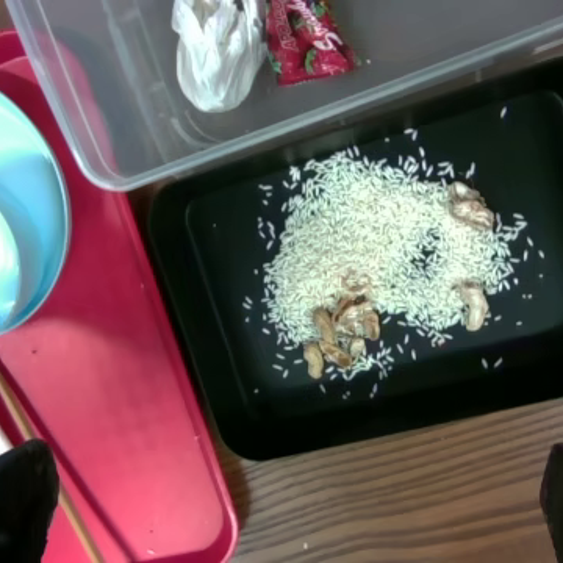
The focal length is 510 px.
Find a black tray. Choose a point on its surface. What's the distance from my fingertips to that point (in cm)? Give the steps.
Where the fingertips would meet: pixel (297, 466), depth ≈ 9.5 cm
Black tray: pixel (551, 177), depth ≈ 30.9 cm
Ahead = object depth − fingertip depth = 30.9 − 9.5 = 21.4 cm
Right of the fingertips ≈ 15.5 cm
Down from the fingertips ≈ -9.8 cm
Distance = √(ahead² + right² + down²) = √(21.4² + 15.5² + (-9.8)²) = 28.2 cm
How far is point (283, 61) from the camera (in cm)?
28.6
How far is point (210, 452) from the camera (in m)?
0.36
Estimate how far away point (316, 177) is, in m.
0.33
